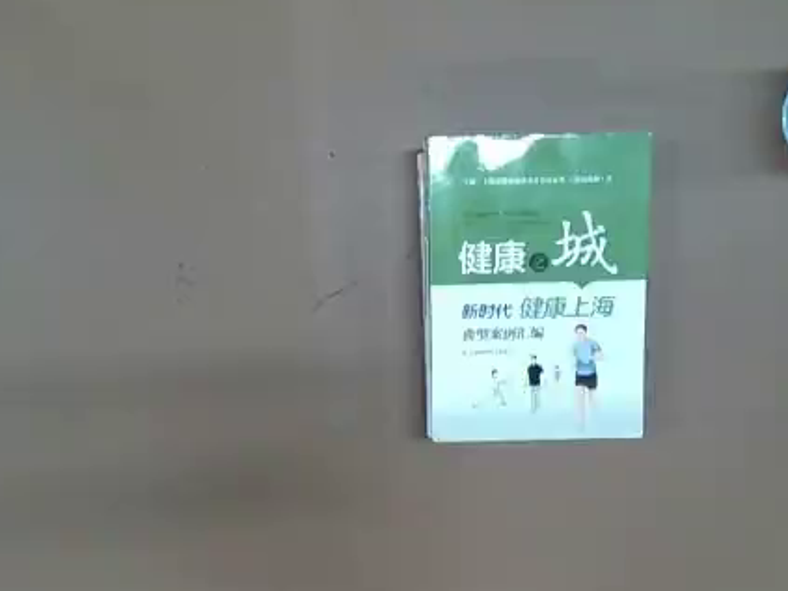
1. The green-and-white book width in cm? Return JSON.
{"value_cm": 17.8}
